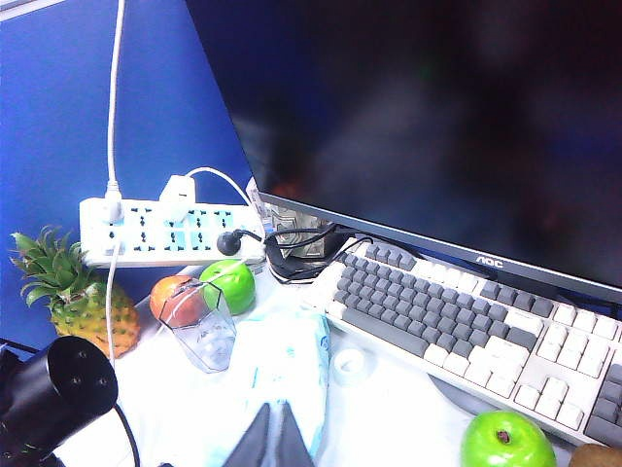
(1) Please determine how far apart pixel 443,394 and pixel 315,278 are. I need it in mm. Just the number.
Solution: 258
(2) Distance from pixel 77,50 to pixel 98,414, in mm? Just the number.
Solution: 481
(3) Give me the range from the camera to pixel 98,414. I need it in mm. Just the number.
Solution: 291
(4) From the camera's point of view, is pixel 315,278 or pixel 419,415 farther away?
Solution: pixel 315,278
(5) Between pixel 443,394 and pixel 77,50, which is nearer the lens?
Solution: pixel 443,394
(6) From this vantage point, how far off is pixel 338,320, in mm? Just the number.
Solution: 572
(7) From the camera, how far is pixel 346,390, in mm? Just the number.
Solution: 524
